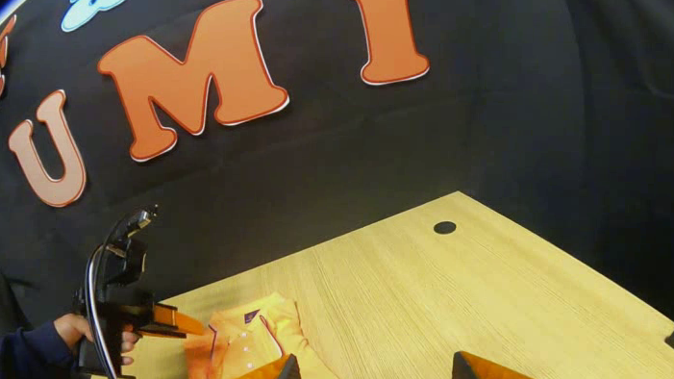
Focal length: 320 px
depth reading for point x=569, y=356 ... 0.247 m
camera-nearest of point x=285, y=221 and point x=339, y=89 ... Point x=339, y=89
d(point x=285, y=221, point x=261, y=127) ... 0.244 m
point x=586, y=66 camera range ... 0.458 m
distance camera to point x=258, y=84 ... 0.549 m
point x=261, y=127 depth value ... 0.589 m
